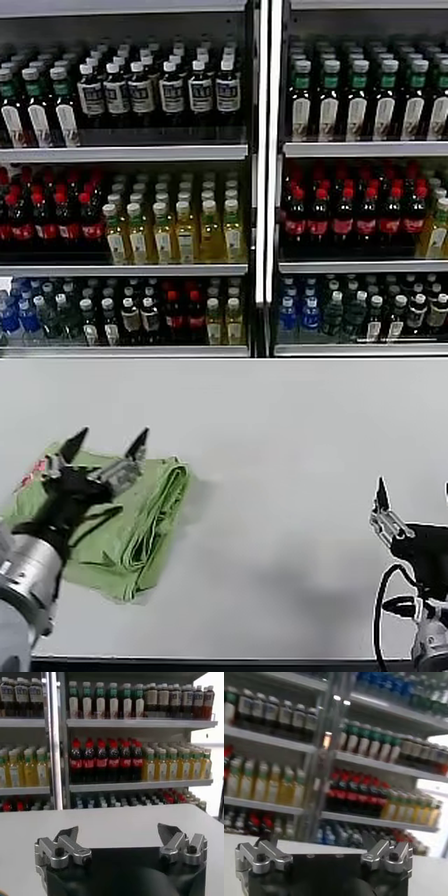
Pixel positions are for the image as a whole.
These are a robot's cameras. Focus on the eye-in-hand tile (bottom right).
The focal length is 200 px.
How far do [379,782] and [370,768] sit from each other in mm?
241

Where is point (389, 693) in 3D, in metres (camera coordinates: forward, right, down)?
(1.246, 0.310, -0.534)

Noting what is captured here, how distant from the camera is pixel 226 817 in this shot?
1.088 m

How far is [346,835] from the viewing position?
1.272 meters

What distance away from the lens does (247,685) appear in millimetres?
1206

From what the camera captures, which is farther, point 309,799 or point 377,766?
point 377,766

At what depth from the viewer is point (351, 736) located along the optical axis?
1197mm

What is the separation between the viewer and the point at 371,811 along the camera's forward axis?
52.20 inches

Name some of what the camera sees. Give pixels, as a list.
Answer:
- bottle shelves (297, 764)

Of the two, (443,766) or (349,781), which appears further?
(443,766)

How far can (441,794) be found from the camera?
2.233 meters

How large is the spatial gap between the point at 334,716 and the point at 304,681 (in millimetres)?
263

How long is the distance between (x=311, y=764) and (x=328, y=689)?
0.409m

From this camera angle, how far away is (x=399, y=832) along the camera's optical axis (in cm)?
155.6

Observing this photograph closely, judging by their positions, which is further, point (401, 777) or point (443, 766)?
point (401, 777)

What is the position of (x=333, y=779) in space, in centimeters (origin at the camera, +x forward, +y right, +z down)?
(119.2, -1.6, -2.6)

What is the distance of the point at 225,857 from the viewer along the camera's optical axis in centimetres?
43.9

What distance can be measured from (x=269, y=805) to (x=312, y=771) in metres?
0.298
